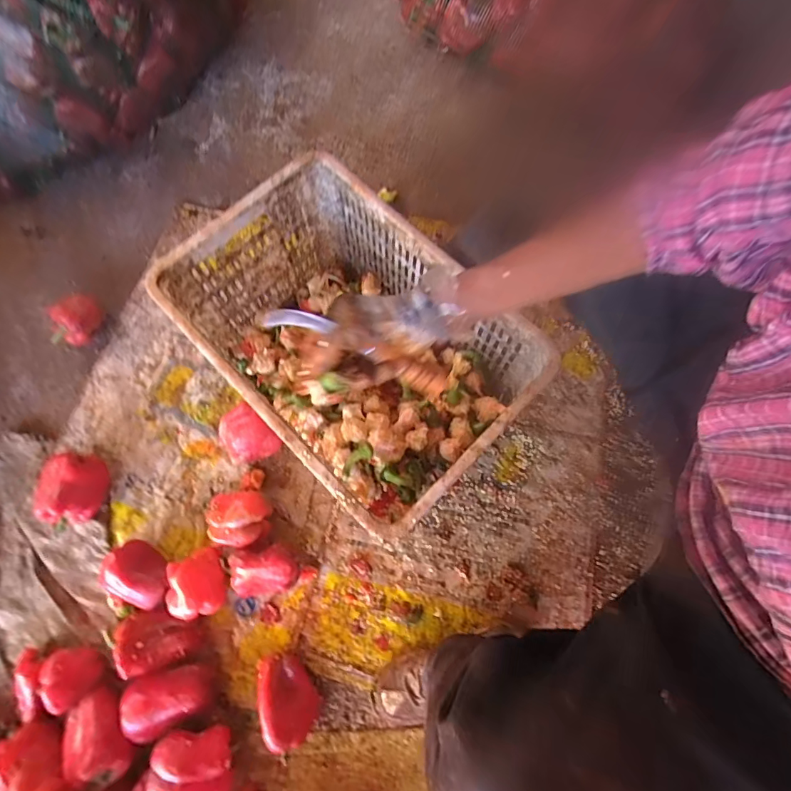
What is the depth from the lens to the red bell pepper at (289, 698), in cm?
69.3
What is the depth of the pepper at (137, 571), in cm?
73.7
